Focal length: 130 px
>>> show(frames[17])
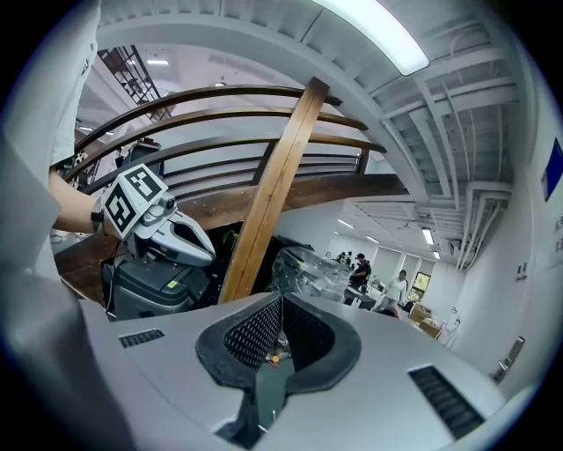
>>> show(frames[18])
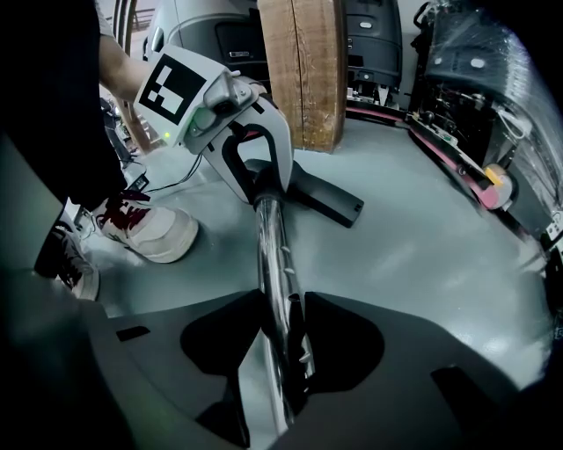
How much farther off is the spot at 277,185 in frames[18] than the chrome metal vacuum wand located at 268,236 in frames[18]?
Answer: 3.7 centimeters.
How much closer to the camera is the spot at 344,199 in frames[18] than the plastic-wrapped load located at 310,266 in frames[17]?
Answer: 83.1 centimeters.
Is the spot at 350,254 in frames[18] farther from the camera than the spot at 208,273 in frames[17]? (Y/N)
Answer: N.
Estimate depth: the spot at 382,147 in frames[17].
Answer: 106.3 centimeters.
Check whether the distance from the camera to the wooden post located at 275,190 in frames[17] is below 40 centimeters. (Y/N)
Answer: N.
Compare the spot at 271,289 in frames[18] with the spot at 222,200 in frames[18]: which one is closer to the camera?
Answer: The spot at 271,289 in frames[18].
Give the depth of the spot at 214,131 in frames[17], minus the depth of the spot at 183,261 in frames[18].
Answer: 137.0 centimeters.
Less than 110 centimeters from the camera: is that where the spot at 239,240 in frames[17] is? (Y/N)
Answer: Y.
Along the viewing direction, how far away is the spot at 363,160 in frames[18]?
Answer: 28.1 centimeters.
